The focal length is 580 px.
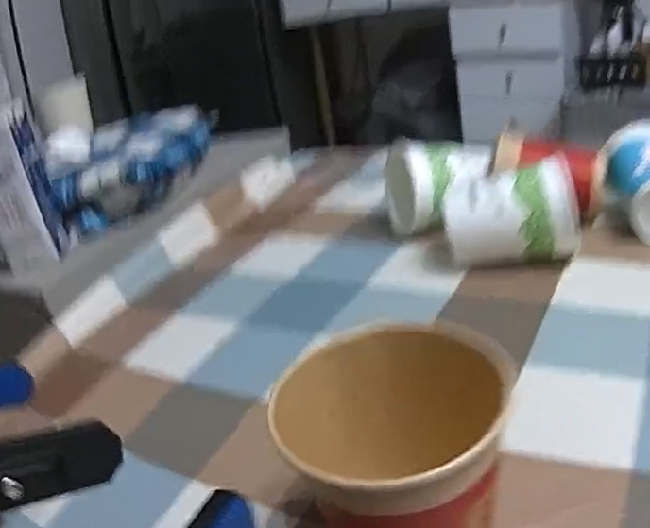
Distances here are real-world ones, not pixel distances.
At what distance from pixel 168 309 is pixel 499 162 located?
0.27m

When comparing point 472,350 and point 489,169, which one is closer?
point 472,350

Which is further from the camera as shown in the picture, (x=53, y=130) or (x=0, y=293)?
(x=53, y=130)

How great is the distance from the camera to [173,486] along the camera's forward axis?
260 millimetres

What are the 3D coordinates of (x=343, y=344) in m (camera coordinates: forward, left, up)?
(0.190, -0.006, -0.026)

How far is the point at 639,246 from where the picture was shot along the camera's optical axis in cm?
36.7

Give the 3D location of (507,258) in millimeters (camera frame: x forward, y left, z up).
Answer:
(373, -120, 5)

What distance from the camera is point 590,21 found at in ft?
5.53

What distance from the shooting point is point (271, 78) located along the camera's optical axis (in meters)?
2.00

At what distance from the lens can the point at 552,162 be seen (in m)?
0.35

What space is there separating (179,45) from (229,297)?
2.01m

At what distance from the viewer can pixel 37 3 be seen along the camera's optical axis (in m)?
2.56

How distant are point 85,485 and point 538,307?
0.27 metres

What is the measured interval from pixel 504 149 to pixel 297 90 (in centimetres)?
179.5

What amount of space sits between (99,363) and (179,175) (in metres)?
0.21

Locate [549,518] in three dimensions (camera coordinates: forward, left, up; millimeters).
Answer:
(195, -83, -97)

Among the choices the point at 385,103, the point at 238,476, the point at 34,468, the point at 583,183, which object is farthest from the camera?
the point at 385,103

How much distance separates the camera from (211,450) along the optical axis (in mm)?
278

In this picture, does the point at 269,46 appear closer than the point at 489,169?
No

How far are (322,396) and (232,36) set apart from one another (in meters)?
2.05

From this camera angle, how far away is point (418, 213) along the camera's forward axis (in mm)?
420

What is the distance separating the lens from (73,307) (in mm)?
427

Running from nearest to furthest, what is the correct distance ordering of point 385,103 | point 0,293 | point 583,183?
point 583,183
point 0,293
point 385,103
